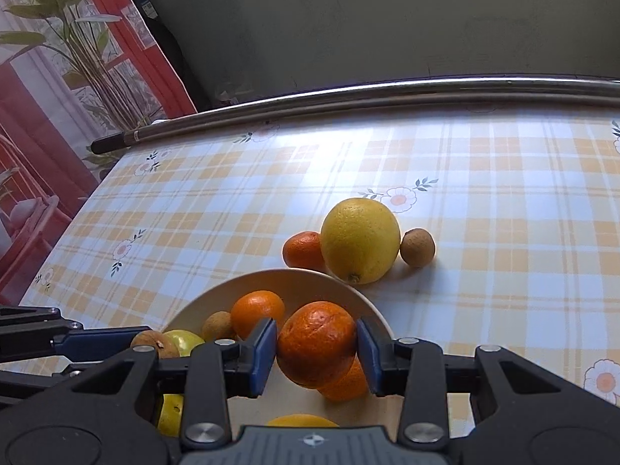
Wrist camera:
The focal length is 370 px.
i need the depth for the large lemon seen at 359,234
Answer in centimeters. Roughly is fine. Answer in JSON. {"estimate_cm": 23}
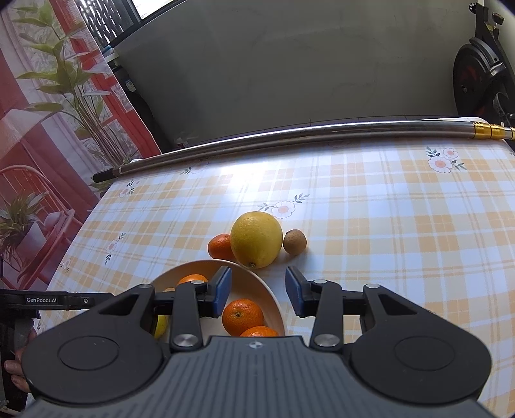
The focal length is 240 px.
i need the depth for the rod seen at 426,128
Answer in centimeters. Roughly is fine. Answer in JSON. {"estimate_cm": 29}
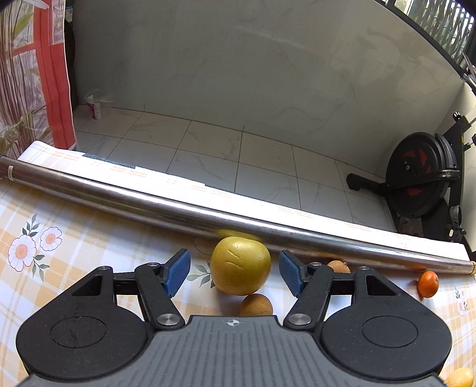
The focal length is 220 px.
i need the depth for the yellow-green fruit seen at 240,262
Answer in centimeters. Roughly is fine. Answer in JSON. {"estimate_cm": 15}
